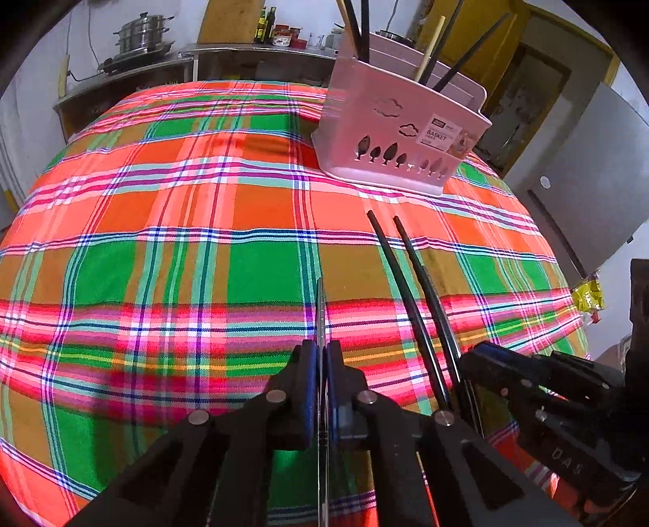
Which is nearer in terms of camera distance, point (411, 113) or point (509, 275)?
point (411, 113)

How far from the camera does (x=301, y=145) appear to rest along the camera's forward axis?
0.223 meters

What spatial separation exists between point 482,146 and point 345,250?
3.857m

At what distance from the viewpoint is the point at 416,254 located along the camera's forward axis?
182 millimetres

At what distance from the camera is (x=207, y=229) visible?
14.6 cm

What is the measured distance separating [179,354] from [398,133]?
224mm

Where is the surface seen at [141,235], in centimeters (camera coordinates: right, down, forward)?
(-11.8, -3.2, 13.0)

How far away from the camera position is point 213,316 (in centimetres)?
12.1

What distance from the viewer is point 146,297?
0.114 metres

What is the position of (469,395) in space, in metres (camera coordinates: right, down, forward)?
(0.095, 0.072, 0.128)

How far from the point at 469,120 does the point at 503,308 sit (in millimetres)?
174

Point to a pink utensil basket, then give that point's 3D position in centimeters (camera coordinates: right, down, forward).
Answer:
(399, 134), at (6.6, -12.7, 17.9)

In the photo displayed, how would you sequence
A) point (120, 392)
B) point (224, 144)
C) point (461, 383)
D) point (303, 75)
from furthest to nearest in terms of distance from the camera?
point (303, 75), point (224, 144), point (461, 383), point (120, 392)

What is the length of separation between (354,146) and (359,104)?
0.042 metres

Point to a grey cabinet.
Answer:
[587, 171]

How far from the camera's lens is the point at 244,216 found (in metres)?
0.159

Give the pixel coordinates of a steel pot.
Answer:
(139, 35)

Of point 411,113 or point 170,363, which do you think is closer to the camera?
point 170,363

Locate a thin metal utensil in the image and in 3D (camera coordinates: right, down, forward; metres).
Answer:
(321, 311), at (0.000, 0.016, 0.138)

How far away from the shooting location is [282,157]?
20.5 cm

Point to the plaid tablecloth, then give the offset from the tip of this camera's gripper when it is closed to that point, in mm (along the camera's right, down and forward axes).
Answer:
(162, 242), offset (-100, -60, 2)

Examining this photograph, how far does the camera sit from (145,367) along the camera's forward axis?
0.316ft
